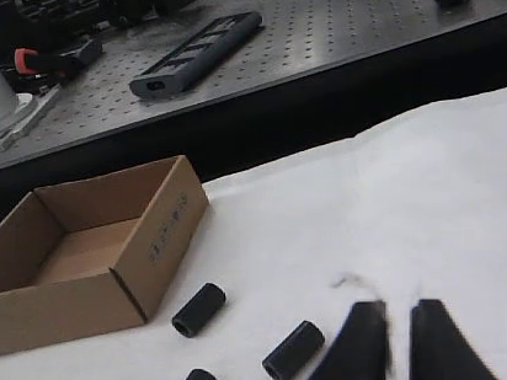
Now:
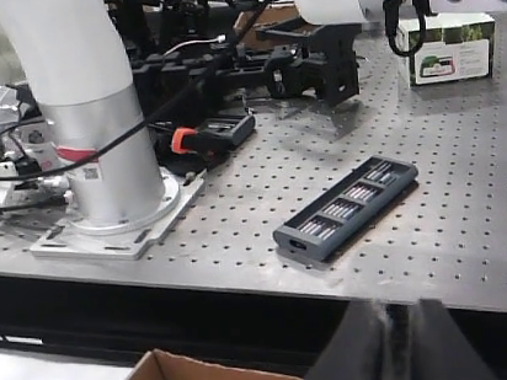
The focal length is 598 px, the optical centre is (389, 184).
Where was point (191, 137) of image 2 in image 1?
[33, 56]
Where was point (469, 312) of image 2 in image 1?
[323, 74]
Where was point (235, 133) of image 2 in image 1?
[82, 52]
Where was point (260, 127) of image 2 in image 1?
[108, 49]
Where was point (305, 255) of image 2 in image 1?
[166, 92]
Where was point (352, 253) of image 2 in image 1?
[210, 78]
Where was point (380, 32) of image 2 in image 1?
out of view
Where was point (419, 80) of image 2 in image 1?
out of view
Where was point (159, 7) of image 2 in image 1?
out of view
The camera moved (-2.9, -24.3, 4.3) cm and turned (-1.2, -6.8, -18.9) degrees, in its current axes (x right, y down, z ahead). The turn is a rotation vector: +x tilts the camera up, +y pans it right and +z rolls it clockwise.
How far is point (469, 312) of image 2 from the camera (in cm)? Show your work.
In image 1: (323, 74)
Lens distortion: small
Without the rotation = (323, 74) rotated by (1.2, 6.8, 18.9) degrees = (434, 58)
Parallax in y = 58 - 312 = -254 px
Pixels from centre = 58 - 184 = -126 px
Depth = (focal length · move down - pixels from centre · move ahead) / parallax = (598 · (-24.3) - (-126) · 4.3) / (-254) = (-14531.4 - (-541.8)) / (-254) = -13989.6 / (-254) = 55.1 cm
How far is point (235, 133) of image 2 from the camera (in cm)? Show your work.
In image 1: (82, 52)
Lens distortion: small
Without the rotation = (82, 52) rotated by (1.2, 6.8, 18.9) degrees = (222, -32)
Parallax in y = -32 - 133 = -165 px
Pixels from centre = -32 - 184 = -216 px
Depth = (focal length · move down - pixels from centre · move ahead) / parallax = (598 · (-24.3) - (-216) · 4.3) / (-165) = (-14531.4 - (-928.8)) / (-165) = -13602.6 / (-165) = 82.4 cm
